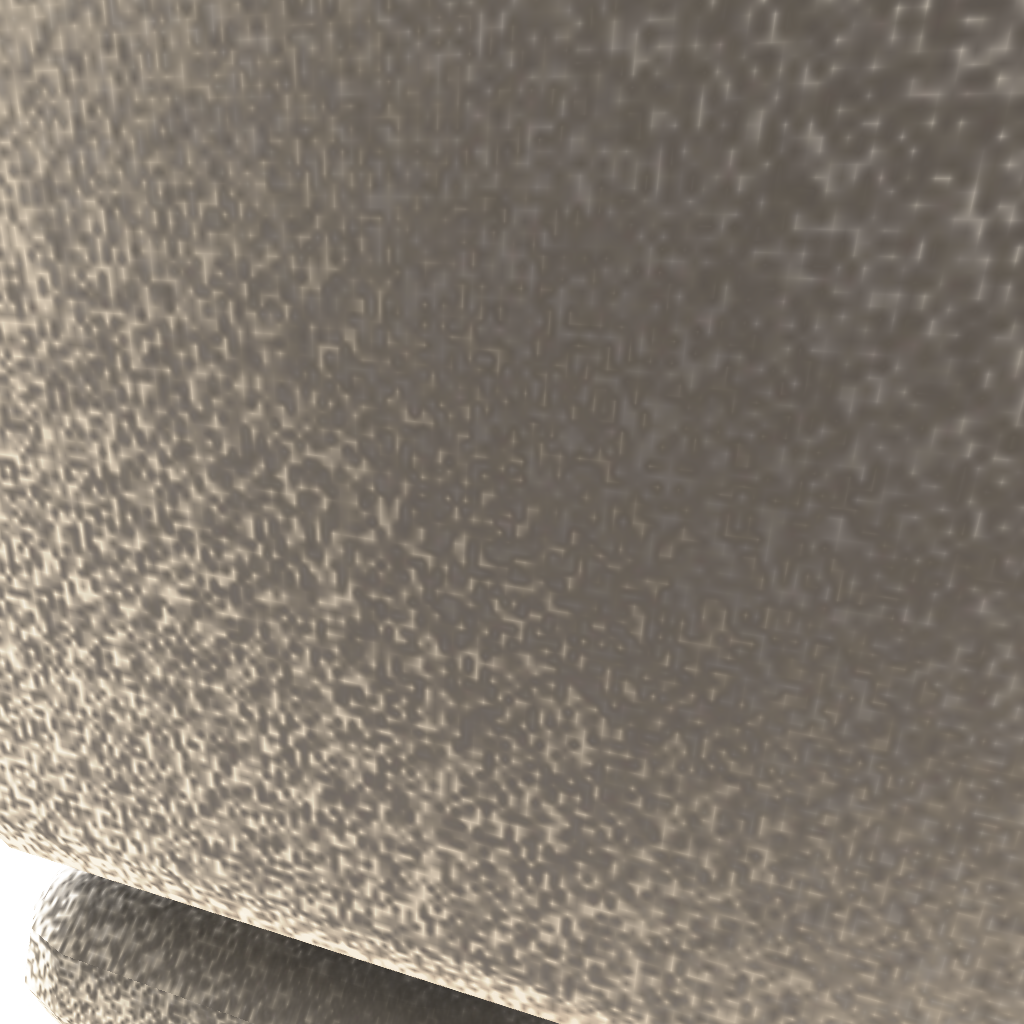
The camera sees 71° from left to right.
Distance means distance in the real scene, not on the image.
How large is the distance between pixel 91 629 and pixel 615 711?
0.197 m

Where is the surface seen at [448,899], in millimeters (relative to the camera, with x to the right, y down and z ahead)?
(-23, 138, 253)

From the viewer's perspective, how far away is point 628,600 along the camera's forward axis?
8.01 inches

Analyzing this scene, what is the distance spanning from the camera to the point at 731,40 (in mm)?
161

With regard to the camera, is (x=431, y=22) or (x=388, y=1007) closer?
(x=431, y=22)

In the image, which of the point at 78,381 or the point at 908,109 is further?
the point at 78,381

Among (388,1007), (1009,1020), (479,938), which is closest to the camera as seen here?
(1009,1020)

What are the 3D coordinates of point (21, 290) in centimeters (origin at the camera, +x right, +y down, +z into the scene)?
(-16.2, -7.3, 23.5)

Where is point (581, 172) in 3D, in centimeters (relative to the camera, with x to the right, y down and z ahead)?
(1.7, -8.4, 17.7)

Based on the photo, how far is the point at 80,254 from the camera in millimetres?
225

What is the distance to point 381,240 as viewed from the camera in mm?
196

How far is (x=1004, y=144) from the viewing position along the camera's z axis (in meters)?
0.152

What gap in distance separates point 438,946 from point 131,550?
181mm

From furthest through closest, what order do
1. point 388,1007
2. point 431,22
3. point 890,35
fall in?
point 388,1007 > point 431,22 > point 890,35

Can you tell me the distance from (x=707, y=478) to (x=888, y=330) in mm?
54

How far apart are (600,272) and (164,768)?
0.801ft

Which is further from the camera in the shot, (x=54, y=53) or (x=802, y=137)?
(x=54, y=53)

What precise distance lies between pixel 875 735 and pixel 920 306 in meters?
0.112

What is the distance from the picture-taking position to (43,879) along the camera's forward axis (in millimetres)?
1076

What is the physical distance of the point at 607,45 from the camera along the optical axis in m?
0.168

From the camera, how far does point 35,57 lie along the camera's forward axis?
21.1 cm

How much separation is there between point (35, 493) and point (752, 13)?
0.267 m

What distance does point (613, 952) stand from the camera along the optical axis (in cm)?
23.9
